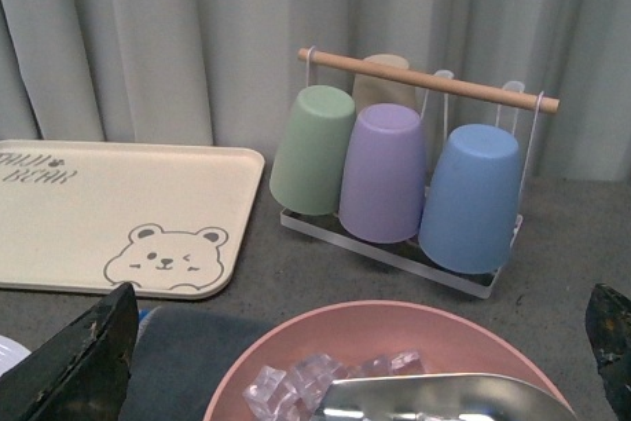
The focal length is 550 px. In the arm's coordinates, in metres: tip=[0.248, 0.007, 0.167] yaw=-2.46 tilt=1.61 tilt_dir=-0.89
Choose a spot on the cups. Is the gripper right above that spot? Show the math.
Cups: at (386, 175)
Where the gripper would land: below the image
Offset right in the image ≈ 0.053 m
Offset up in the image ≈ 0.326 m
Image right, in the arm's axes = (cos(yaw), sin(yaw)) = (cos(-2.46), sin(-2.46)) = (-0.777, -0.630)
Image up, in the arm's axes = (-sin(yaw), cos(yaw)) = (0.630, -0.777)
Move = offset right · image right + offset up · image up = 0.053 · (-0.777, -0.630) + 0.326 · (0.630, -0.777) = (0.164, -0.287) m
Goal = tip + move = (0.248, 0.007) + (0.164, -0.287) = (0.412, -0.280) m
Distance to move = √(0.164² + (-0.287)²) = 0.331 m
Lined up (within 0.02 m)? 0.331 ≥ 0.02, so no
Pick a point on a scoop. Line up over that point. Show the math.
Scoop: at (512, 399)
Where the gripper would land: below the image
Offset right in the image ≈ 0.097 m
Offset up in the image ≈ 0.122 m
Image right, in the arm's axes = (cos(yaw), sin(yaw)) = (cos(-2.46), sin(-2.46)) = (-0.777, -0.630)
Image up, in the arm's axes = (-sin(yaw), cos(yaw)) = (0.630, -0.777)
Move = offset right · image right + offset up · image up = 0.097 · (-0.777, -0.630) + 0.122 · (0.630, -0.777) = (0.001, -0.156) m
Goal = tip + move = (0.248, 0.007) + (0.001, -0.156) = (0.249, -0.149) m
Distance to move = √(0.001² + (-0.156)²) = 0.156 m
Already lined up (within 0.02 m)? 0.156 ≥ 0.02, so no
